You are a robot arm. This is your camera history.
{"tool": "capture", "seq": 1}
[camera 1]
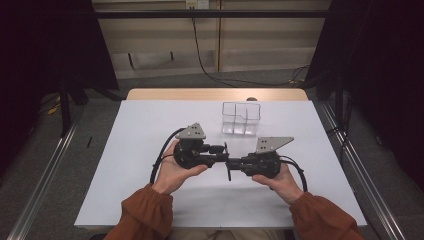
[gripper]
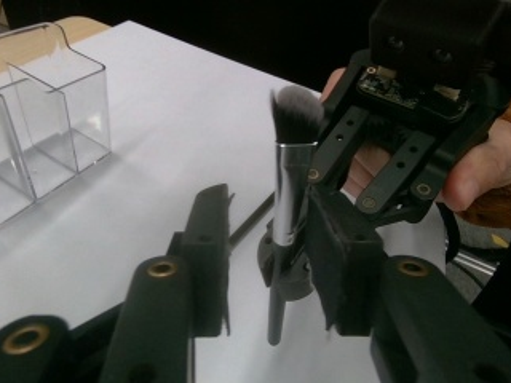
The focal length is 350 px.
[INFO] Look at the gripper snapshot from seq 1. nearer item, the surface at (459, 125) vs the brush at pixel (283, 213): brush at pixel (283, 213)
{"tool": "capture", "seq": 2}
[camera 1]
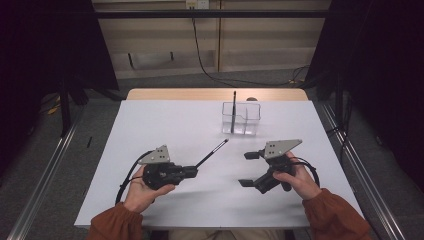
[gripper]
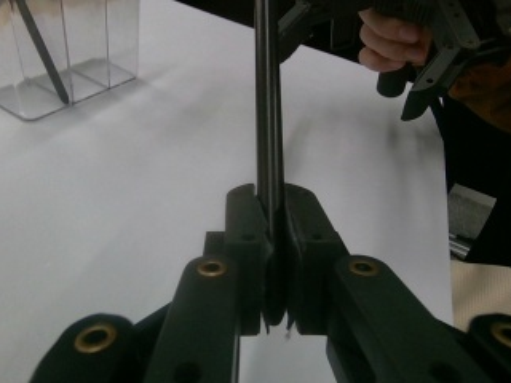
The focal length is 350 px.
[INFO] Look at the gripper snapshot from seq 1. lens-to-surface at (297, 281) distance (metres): 0.13
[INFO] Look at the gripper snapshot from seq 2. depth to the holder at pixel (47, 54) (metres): 0.24
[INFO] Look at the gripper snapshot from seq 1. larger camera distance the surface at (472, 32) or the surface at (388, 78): surface at (388, 78)
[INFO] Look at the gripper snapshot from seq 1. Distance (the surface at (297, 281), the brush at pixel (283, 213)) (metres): 0.05
